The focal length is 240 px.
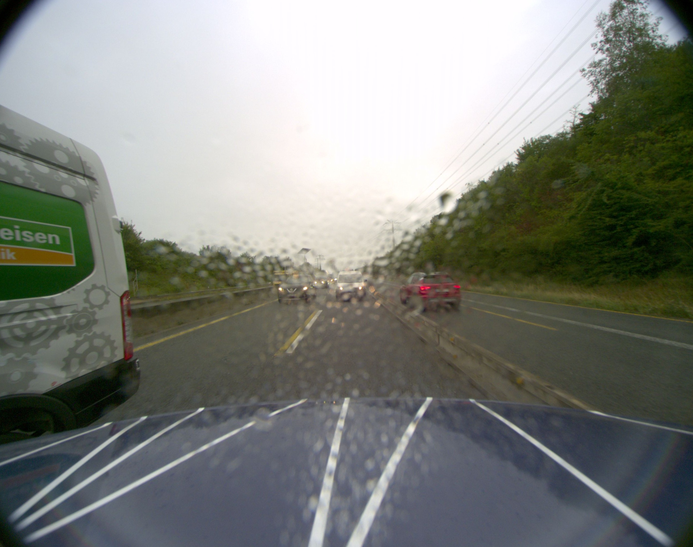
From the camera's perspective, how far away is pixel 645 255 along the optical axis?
10.5 metres

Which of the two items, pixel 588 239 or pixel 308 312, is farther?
pixel 588 239

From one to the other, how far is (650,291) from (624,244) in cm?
228

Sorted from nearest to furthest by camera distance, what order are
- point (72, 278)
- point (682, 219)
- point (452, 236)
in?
point (72, 278), point (682, 219), point (452, 236)

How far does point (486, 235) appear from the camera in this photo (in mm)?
25695

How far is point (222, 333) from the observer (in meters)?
7.44

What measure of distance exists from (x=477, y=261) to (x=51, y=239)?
26.4 metres

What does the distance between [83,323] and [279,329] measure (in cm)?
611

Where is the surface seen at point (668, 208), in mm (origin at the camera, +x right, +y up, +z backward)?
(14288, 3013, -10861)

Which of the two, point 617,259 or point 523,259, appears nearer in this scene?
point 617,259

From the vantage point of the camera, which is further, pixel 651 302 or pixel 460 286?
pixel 651 302

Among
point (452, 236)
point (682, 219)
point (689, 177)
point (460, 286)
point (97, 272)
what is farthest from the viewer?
point (452, 236)

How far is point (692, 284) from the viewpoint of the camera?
8.89m

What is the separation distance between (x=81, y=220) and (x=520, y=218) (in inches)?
1166

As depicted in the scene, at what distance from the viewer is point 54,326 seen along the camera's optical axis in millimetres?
1705

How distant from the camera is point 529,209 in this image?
23194 millimetres

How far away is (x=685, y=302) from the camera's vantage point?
28.4 ft

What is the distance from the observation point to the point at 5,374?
145 cm

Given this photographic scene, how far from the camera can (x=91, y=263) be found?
1.98 m

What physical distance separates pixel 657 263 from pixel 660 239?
100cm

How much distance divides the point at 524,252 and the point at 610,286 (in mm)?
6596

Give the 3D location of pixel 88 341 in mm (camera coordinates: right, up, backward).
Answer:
(-2051, -517, -1923)

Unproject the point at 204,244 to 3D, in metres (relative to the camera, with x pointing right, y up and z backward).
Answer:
(-36.83, 8.07, -62.63)
